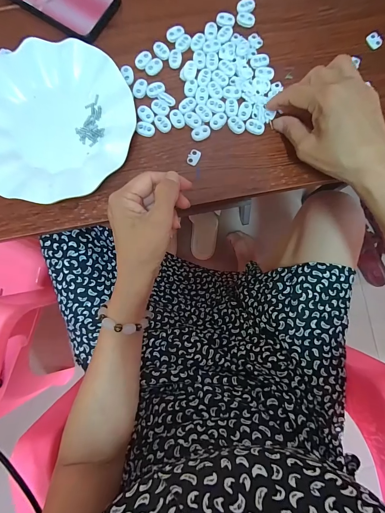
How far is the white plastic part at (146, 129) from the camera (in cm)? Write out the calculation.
Endpoints: (135, 129), (155, 129)
Physical size ≈ 2.3 cm
Apparent size = 155 - 135 = 20 px
Focal length ≈ 270 px
Distance from the camera = focal length · physical size / apparent size = 270 · 2.3 / 20 = 31.1 cm
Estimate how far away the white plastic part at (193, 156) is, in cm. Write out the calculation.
Endpoints: (197, 150), (189, 165)
Physical size ≈ 2.0 cm
Apparent size = √((197 - 189)² + (165 - 150)²) = 17 px
Distance from the camera = focal length · physical size / apparent size = 270 · 2.0 / 17 = 31.8 cm
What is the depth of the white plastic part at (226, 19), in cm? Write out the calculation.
Endpoints: (215, 19), (235, 19)
Physical size ≈ 2.4 cm
Apparent size = 235 - 215 = 20 px
Distance from the camera = focal length · physical size / apparent size = 270 · 2.4 / 20 = 32.4 cm
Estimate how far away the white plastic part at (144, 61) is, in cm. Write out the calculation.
Endpoints: (149, 51), (137, 68)
Physical size ≈ 2.5 cm
Apparent size = √((149 - 137)² + (68 - 51)²) = 21 px
Distance from the camera = focal length · physical size / apparent size = 270 · 2.5 / 21 = 32.1 cm
